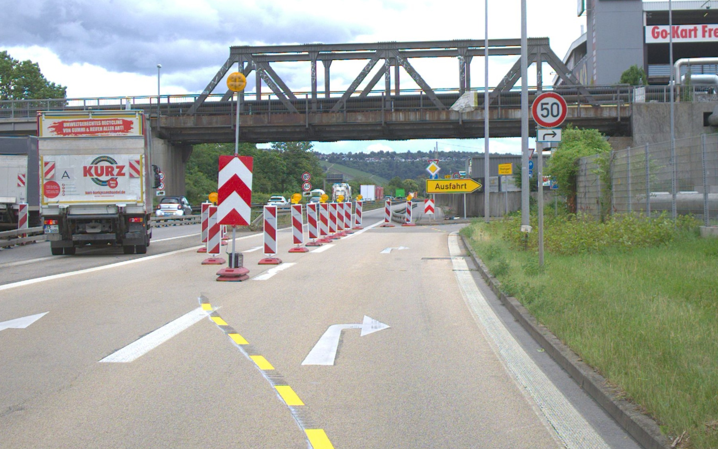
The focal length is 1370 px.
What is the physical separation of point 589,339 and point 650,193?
2846 centimetres

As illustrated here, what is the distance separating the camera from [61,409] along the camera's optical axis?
9690 millimetres

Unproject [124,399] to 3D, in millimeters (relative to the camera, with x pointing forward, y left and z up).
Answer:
(10161, 1738, -1291)

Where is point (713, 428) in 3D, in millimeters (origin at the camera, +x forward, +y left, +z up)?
(7885, -2028, -1159)

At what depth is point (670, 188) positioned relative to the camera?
1494 inches

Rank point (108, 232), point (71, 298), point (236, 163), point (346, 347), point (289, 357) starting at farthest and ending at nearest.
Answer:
1. point (108, 232)
2. point (236, 163)
3. point (71, 298)
4. point (346, 347)
5. point (289, 357)

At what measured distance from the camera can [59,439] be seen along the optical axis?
8526mm

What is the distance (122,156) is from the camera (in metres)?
32.6

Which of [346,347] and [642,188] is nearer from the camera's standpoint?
[346,347]

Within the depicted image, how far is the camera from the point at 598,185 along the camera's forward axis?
4872 cm

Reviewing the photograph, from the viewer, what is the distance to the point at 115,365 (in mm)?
12221

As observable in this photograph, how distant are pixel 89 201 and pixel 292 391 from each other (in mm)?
22640

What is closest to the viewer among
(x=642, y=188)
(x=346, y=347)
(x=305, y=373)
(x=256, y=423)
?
(x=256, y=423)

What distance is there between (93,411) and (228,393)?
50.1 inches

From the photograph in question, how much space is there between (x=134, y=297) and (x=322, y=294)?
2.92 m

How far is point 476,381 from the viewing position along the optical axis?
11.4m

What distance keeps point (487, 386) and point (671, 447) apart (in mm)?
3235

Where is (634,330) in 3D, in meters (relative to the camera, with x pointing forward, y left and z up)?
(13.06, -2.62, -1.00)

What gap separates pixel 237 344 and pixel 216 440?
5.42 meters

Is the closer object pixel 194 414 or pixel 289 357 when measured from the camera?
pixel 194 414

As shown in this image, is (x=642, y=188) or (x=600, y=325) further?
(x=642, y=188)

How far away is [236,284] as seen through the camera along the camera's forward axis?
22998 millimetres

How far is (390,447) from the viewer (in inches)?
330
